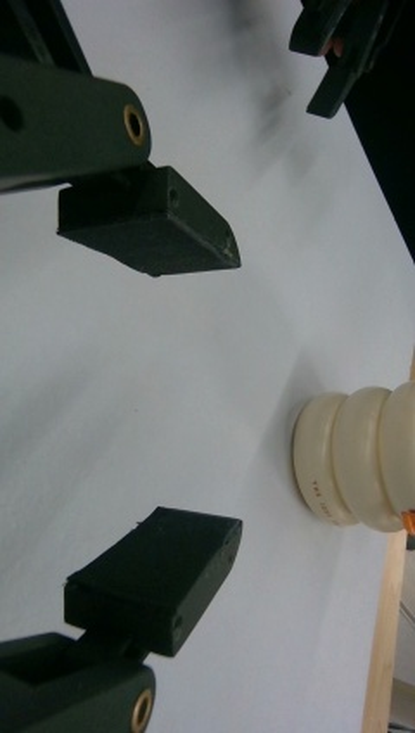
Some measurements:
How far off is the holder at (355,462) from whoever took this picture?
0.241 m
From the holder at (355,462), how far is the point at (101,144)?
0.235 m
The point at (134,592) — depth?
0.077 m
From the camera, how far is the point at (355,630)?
0.305 m
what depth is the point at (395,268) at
0.533 m
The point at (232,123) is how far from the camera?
0.304 m
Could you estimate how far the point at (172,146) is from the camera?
0.246 m
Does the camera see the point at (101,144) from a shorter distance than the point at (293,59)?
yes
